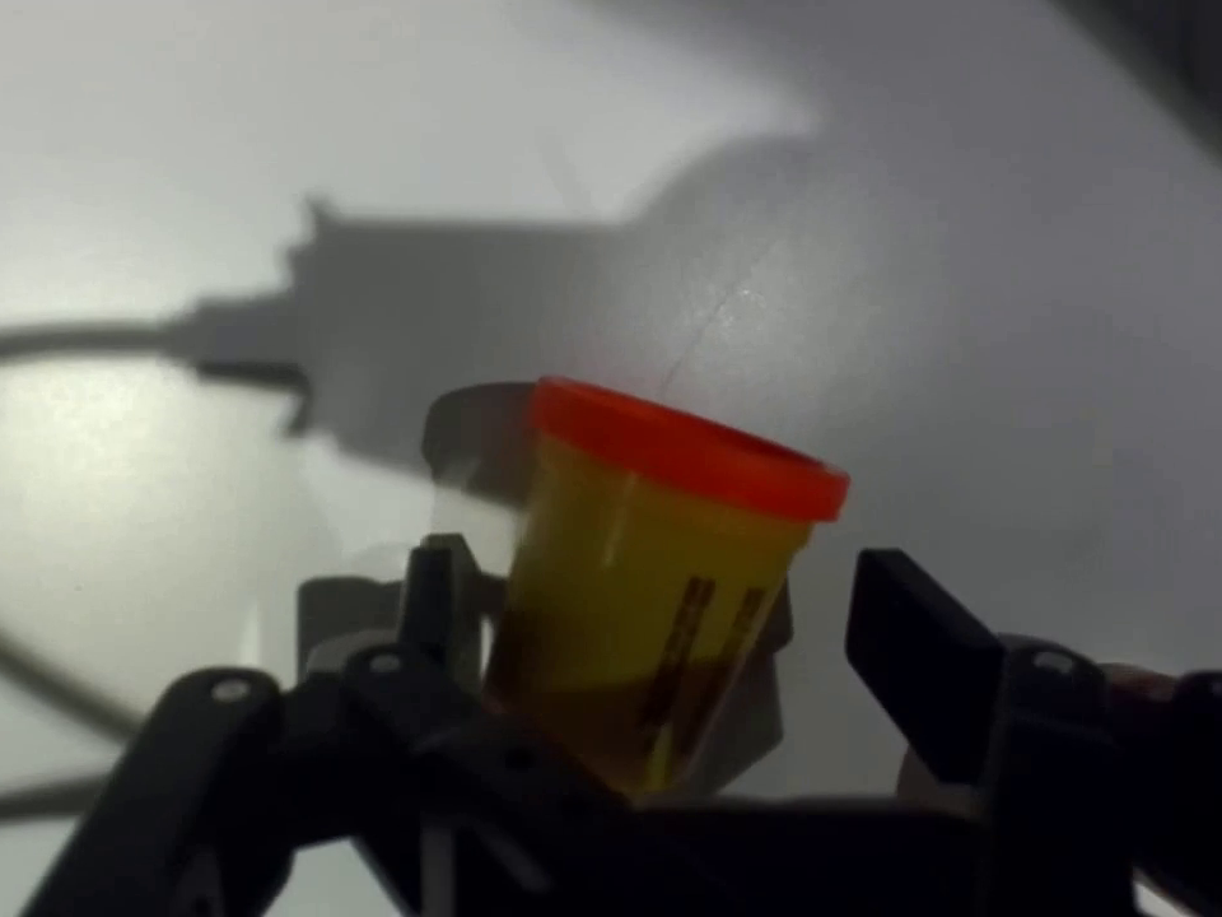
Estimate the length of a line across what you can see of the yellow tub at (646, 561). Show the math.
Real size ≈ 4.0 cm
Edges: (523, 517), (755, 647)
Apparent size = √((755 − 523)² + (647 − 517)²) = 266 px
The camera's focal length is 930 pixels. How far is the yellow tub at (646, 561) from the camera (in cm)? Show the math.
Depth = focal length × real size / apparent size = 930 × 4.0 / 266 = 14.0 cm
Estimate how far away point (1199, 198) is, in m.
0.194
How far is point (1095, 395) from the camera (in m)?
0.195
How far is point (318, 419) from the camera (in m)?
0.169
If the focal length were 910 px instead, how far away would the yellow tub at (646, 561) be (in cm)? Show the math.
Depth = focal length × real size / apparent size = 910 × 4.0 / 266 = 13.7 cm
